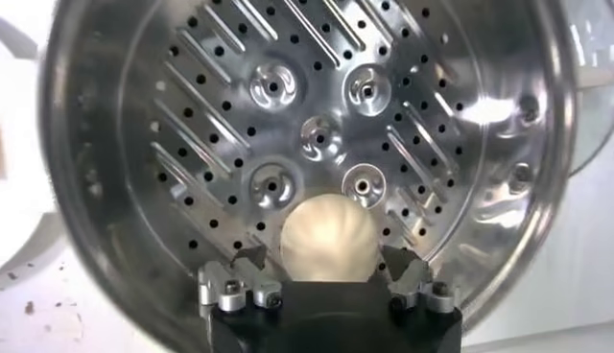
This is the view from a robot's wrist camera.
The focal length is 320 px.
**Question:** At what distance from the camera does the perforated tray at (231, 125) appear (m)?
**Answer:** approximately 0.231 m

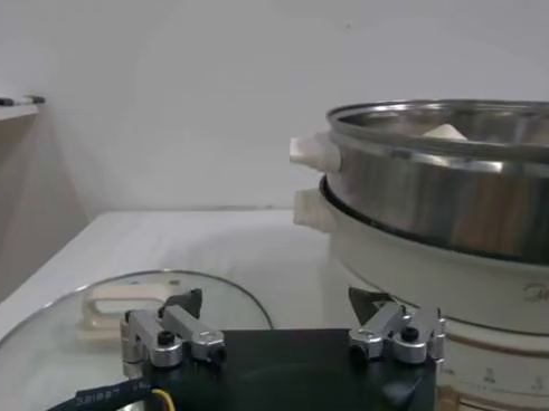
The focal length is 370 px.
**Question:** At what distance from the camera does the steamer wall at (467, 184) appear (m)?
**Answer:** approximately 0.234 m

